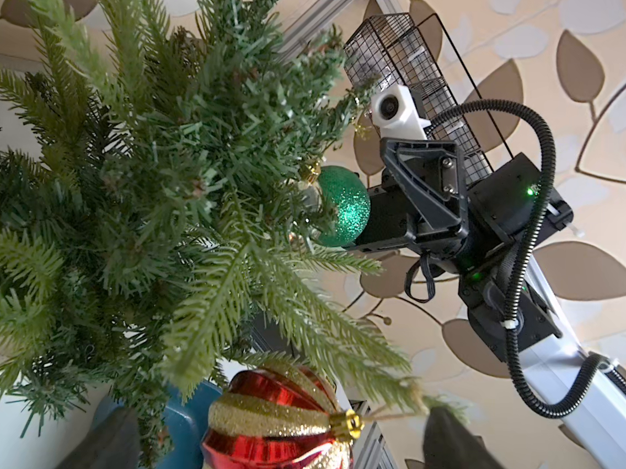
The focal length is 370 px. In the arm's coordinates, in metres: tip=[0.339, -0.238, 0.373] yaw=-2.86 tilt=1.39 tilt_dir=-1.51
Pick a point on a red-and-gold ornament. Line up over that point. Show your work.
Red-and-gold ornament: pixel (278, 451)
Where the gripper would land: below the picture
Gap right in the picture: about 0.052 m
Gap up in the picture: about 0.015 m
Picture right, in the arm's axes = (cos(yaw), sin(yaw)) = (cos(-2.86), sin(-2.86)) = (-0.961, -0.278)
Picture up, in the arm's axes = (-sin(yaw), cos(yaw)) = (0.278, -0.961)
Move = gap right * picture right + gap up * picture up = 0.052 * (-0.961, -0.278) + 0.015 * (0.278, -0.961) = (-0.046, -0.029) m
Target = tip + move = (0.339, -0.238) + (-0.046, -0.029) = (0.293, -0.267) m
Distance to move = sqrt((-0.046)^2 + (-0.029)^2) = 0.054 m
Lined up before the move (within 0.02 m)? 0.054 >= 0.02, so no
